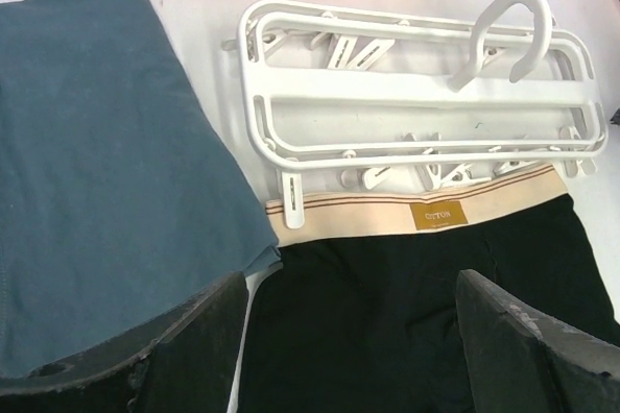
Which side of the image would the blue-grey cloth at pixel <87, 211> move toward on its way to the beige waistband at pixel <344, 215>, the left or the right?
right
Taking the blue-grey cloth at pixel <87, 211> as reference, does the underwear at pixel <357, 397> lie to the right or left of it in the picture?
right
Which is it in the photo: is the beige waistband at pixel <344, 215> up or down from the underwear at pixel <357, 397>?
up
If the underwear at pixel <357, 397> were slid to the blue-grey cloth at pixel <87, 211>, which way would it move in the image, down or up?
up
